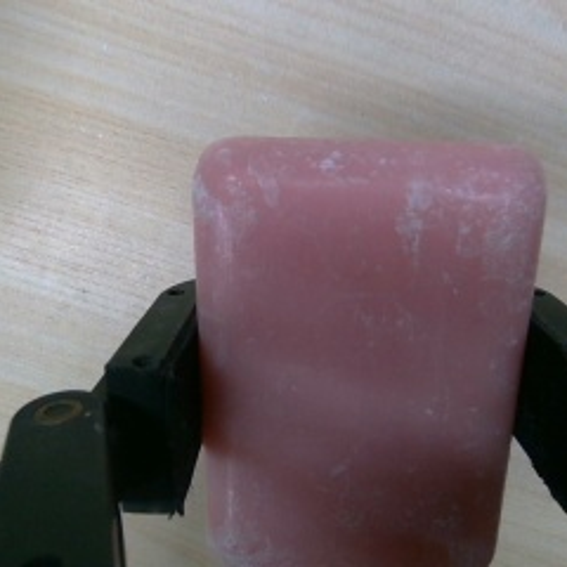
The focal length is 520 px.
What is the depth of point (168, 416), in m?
0.071
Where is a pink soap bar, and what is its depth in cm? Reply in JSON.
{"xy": [367, 239], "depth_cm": 7.2}
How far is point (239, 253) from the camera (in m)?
0.074
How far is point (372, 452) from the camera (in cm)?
8.0
